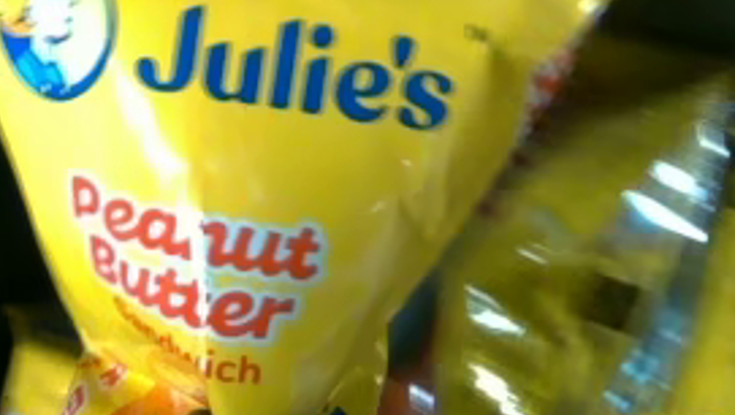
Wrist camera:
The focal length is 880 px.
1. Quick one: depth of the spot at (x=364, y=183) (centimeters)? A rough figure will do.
Around 7 cm.
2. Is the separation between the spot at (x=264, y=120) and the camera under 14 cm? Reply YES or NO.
YES
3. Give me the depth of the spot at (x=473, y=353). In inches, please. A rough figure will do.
About 6 in from the camera.
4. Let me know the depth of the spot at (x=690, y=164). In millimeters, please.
Around 166 mm.
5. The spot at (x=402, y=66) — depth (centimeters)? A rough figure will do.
The camera is 7 cm from the spot at (x=402, y=66).
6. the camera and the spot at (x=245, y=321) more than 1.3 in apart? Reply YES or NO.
YES
